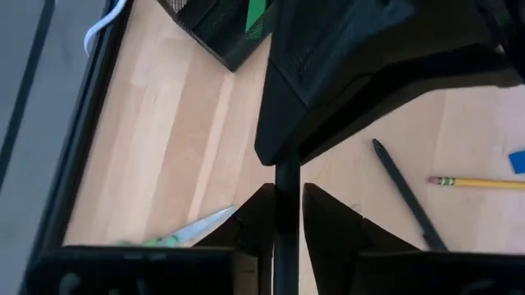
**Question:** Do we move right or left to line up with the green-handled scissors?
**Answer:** It's left for the green-handled scissors.

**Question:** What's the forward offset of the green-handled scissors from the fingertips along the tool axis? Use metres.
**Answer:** It's 0.146 m.

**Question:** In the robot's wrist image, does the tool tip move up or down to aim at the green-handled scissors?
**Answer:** Needs to go down.

